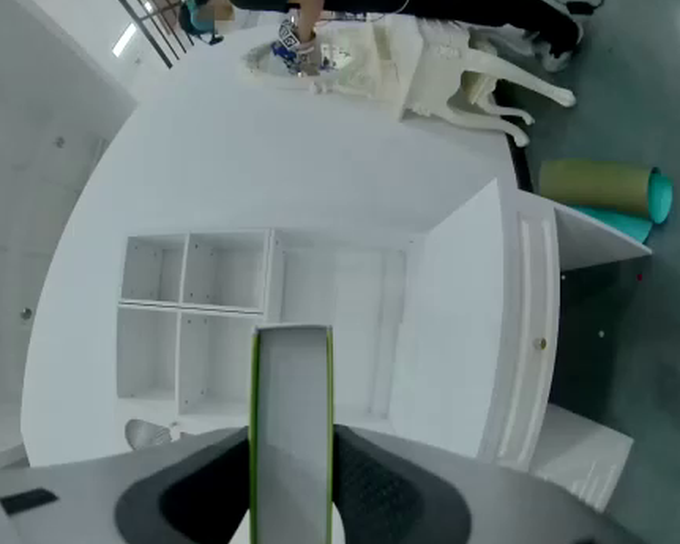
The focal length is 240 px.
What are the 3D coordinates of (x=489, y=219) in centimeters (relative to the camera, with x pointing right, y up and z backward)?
(31.1, 11.3, -47.5)

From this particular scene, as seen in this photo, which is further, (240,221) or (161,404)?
(240,221)

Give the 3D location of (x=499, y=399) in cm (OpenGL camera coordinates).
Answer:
(30.8, -22.2, -37.8)

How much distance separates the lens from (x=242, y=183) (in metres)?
1.06

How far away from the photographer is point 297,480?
76mm

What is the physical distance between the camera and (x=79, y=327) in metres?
0.87

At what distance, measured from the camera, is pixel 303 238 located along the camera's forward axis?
35.18 inches

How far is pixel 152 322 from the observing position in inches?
34.52

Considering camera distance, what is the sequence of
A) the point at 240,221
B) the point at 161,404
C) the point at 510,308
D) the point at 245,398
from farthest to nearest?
the point at 240,221, the point at 245,398, the point at 161,404, the point at 510,308

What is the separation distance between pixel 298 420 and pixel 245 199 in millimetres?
1122

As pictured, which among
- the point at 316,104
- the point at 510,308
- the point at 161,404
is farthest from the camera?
the point at 316,104

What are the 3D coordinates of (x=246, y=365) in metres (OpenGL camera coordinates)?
(-0.393, -0.397, -0.913)

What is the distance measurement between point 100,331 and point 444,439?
162.8 cm

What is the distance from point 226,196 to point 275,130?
43.0 centimetres

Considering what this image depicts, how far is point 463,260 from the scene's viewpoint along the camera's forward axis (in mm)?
575

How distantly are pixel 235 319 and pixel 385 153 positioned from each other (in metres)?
1.03

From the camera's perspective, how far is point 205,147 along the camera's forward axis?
1093 mm

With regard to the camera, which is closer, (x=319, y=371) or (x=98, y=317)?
(x=319, y=371)

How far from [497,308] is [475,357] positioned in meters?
0.11

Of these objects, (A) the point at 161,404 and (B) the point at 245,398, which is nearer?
(A) the point at 161,404

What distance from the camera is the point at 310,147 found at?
1.11m

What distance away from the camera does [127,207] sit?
3.321 ft

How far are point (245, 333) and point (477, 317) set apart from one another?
842 millimetres
